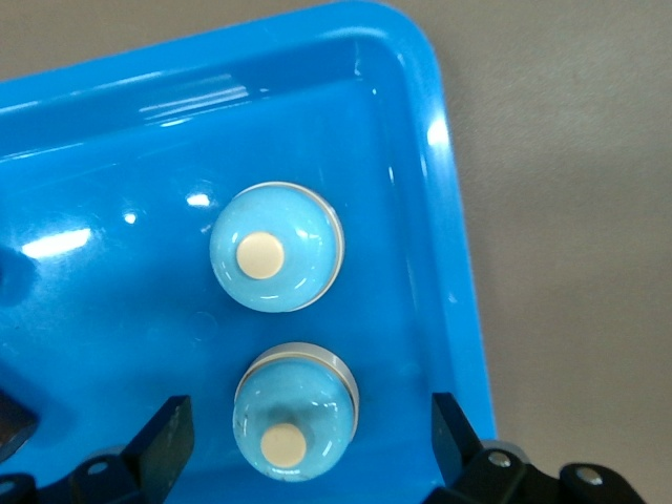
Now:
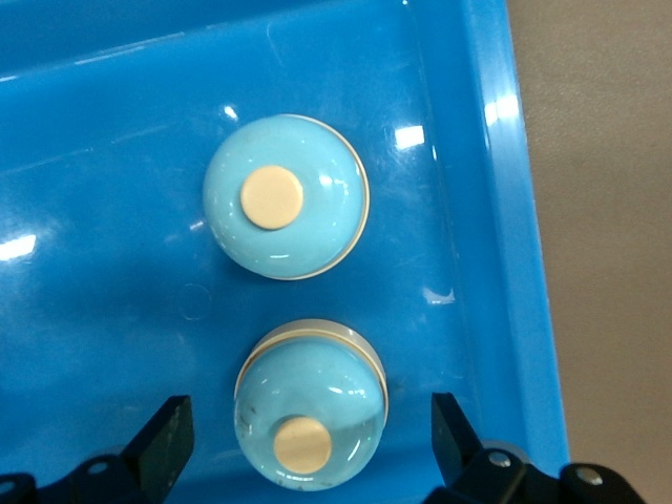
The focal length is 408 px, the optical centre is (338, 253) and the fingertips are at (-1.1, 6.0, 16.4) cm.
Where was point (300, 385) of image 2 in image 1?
[284, 397]
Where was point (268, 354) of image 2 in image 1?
[261, 370]
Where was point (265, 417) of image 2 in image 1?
[255, 422]
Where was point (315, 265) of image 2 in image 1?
[299, 301]
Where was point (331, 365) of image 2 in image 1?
[310, 382]
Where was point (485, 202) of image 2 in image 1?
[429, 241]
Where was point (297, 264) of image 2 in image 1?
[284, 302]
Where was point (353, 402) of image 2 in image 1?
[326, 412]
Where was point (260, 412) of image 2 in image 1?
[252, 418]
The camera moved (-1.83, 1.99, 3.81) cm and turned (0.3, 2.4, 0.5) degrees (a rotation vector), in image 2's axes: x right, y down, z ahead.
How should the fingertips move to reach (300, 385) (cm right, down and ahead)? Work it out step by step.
Same point in image 1: (284, 397)
Lens distortion: small
With the camera's turn undone = (284, 397) rotated by (-0.3, -2.4, -0.5) degrees = (268, 401)
Shift in x = 268 - 300 = -32 px
Pixels from centre = 268 - 338 = -70 px
Depth = (focal length * move right - pixels from centre * move ahead) / shift = (408 * (-1.83) - (-70) * 3.81) / (-32) = (-746.64 - (-266.7)) / (-32) = -479.94 / (-32) = 15.0 cm
Right of the camera = (x - centre x) * depth / focal length = (300 - 338) * 15.0 / 408 = -1.4 cm
Down from the camera = (y - centre y) * depth / focal length = (385 - 253) * 15.0 / 408 = 4.9 cm
From the fingertips = (right, down, depth) - fingertips = (-1.4, 4.9, 15.0) - (-1.1, 6.0, 16.4) = (-0.3, -1.1, -1.4) cm
Is that point where the fingertips would close? maybe
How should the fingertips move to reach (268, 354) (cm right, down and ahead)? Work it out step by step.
Same point in image 1: (261, 370)
Lens distortion: small
With the camera's turn undone = (261, 370) rotated by (-0.3, -2.4, -0.5) degrees = (244, 374)
Shift in x = 244 - 268 = -24 px
Pixels from centre = 244 - 338 = -94 px
Depth = (focal length * move right - pixels from centre * move ahead) / shift = (408 * (-1.83) - (-94) * 3.81) / (-24) = (-746.64 - (-358.14)) / (-24) = -388.5 / (-24) = 16.2 cm
Right of the camera = (x - centre x) * depth / focal length = (268 - 338) * 16.2 / 408 = -2.8 cm
Down from the camera = (y - centre y) * depth / focal length = (354 - 253) * 16.2 / 408 = 4.0 cm
From the fingertips = (right, down, depth) - fingertips = (-2.8, 4.0, 16.2) - (-1.1, 6.0, 16.4) = (-1.7, -2.0, -0.2) cm
Is that point where the fingertips would close? no
